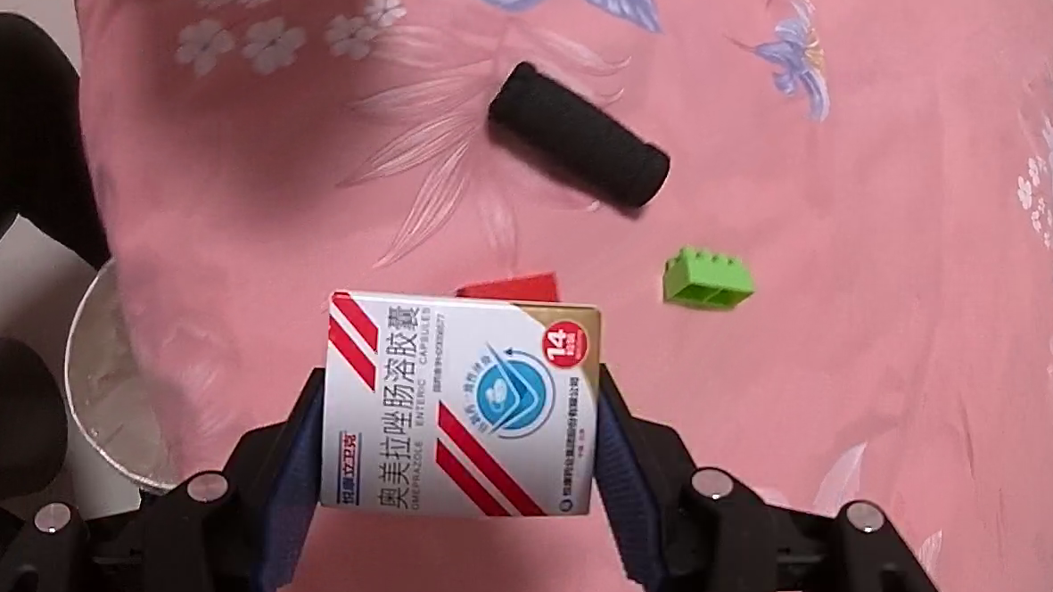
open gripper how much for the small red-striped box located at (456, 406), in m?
Somewhere near 0.053 m.
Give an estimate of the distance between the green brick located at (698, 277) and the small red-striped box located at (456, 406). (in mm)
176 mm or so.
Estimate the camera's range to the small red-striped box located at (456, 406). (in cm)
Maybe 10.0 cm.
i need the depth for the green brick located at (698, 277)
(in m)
It's about 0.236 m away.
